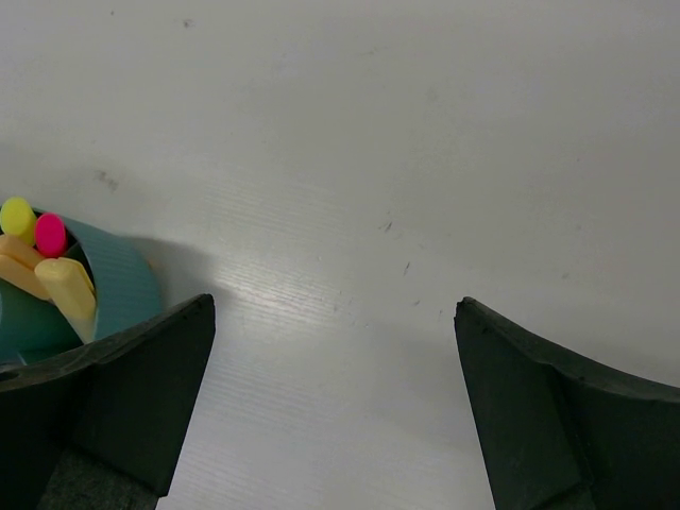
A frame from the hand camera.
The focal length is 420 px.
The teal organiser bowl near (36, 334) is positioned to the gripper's left.
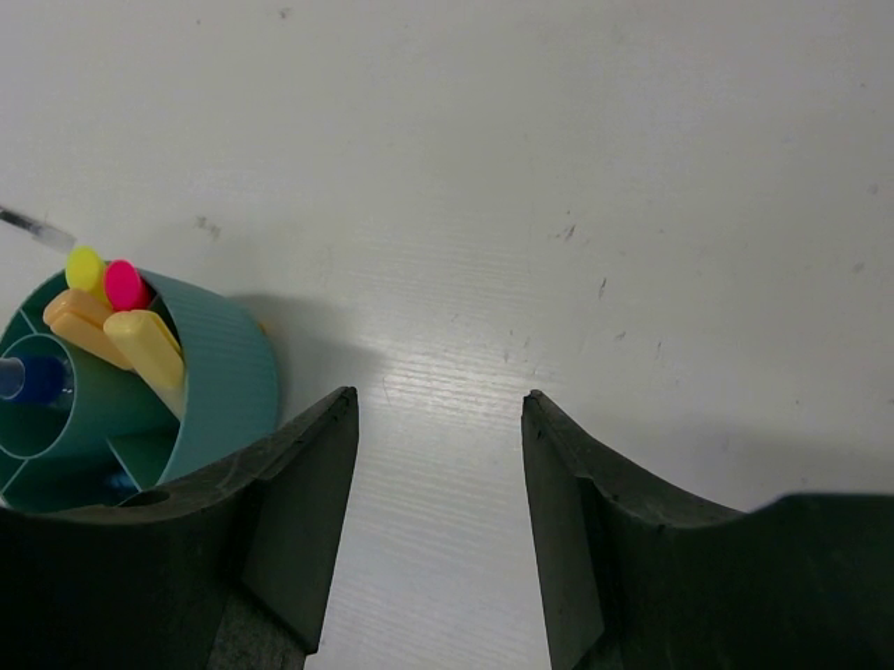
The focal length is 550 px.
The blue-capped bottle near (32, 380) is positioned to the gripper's left.
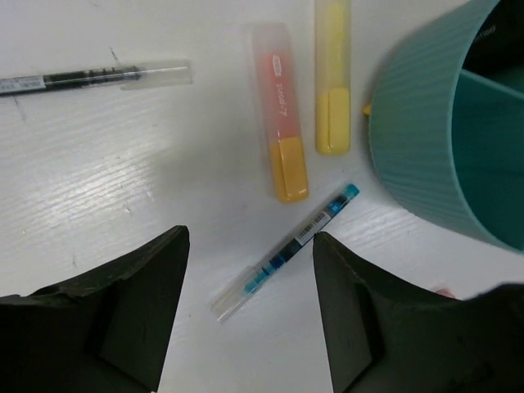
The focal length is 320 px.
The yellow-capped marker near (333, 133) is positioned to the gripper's right.
